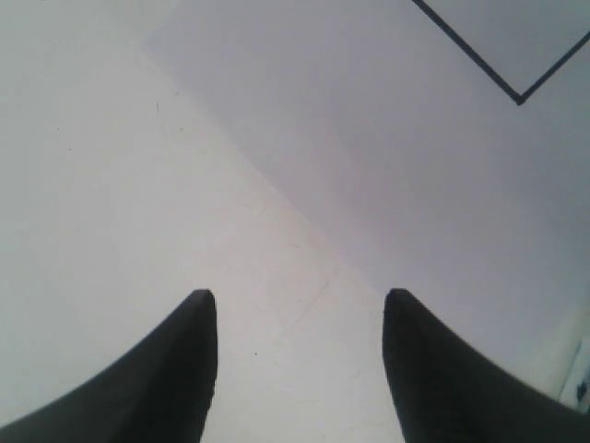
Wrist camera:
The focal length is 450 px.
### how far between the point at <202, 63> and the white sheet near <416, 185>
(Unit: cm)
11.2 centimeters.

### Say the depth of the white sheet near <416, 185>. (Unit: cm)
19.6 centimeters.

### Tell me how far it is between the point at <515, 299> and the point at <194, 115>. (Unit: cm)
16.1 centimeters.

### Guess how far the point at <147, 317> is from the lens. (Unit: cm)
21.3 centimeters.

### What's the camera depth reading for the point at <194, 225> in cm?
20.9 centimeters.

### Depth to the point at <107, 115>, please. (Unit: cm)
21.7 centimeters.

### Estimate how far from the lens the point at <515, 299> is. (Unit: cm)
19.0 centimeters.

